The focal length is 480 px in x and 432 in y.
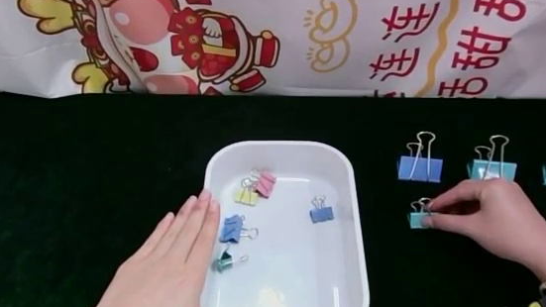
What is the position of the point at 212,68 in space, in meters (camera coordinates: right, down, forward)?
(-0.089, -0.140, 0.697)

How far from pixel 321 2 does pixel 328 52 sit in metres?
0.09

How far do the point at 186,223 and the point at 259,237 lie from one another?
0.356 ft

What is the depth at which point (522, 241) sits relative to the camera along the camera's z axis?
0.46 meters

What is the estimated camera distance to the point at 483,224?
1.602ft

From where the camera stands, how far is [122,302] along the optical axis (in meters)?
0.40

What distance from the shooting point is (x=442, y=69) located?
653 mm

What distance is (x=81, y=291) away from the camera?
0.51m

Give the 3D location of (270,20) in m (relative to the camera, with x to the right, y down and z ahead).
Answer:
(-0.003, -0.185, 0.588)

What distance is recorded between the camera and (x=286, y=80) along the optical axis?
682mm

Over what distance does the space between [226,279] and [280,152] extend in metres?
0.18

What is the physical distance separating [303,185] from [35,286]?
32.5 cm

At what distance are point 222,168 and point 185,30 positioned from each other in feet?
0.73

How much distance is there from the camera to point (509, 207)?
478 mm

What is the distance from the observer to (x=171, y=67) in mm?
660

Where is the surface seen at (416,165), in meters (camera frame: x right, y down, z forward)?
(0.178, 0.016, 0.597)

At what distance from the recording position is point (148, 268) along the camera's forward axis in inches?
16.90
